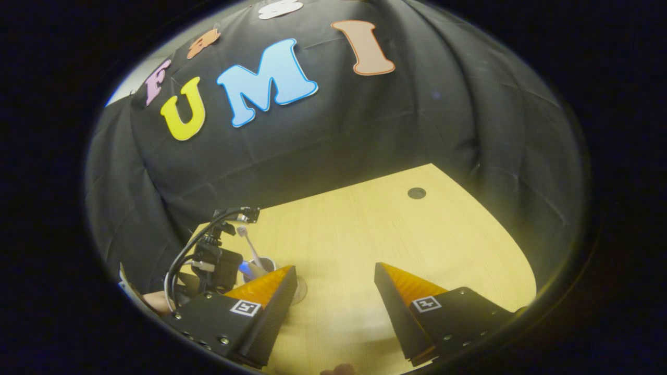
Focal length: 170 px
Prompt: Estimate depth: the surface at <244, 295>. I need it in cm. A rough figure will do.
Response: 8

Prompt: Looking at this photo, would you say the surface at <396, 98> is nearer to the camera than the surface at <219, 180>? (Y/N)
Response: Y

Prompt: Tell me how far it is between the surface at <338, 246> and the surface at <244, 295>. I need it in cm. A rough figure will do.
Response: 31

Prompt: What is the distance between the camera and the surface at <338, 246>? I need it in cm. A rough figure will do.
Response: 38

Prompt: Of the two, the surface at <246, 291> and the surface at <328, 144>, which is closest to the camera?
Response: surface at <246, 291>

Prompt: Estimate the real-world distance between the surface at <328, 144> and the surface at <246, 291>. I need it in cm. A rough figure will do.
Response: 52

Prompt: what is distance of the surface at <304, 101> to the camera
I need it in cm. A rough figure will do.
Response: 45

